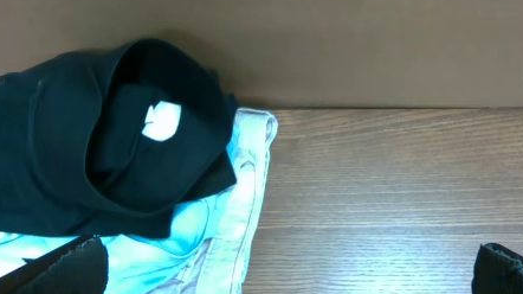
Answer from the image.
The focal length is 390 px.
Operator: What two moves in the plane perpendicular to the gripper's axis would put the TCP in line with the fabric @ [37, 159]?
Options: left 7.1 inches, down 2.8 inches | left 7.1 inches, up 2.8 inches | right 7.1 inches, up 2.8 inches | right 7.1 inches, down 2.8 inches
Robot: left 7.1 inches, down 2.8 inches
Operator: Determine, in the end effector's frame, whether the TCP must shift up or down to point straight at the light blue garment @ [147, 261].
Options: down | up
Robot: down
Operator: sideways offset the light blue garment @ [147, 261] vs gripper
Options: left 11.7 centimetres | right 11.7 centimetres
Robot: left 11.7 centimetres
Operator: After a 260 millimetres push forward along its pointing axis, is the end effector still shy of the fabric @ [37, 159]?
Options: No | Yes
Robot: No
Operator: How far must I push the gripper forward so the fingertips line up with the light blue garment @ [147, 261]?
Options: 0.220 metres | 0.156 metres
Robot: 0.156 metres
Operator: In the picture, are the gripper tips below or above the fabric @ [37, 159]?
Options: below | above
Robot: below
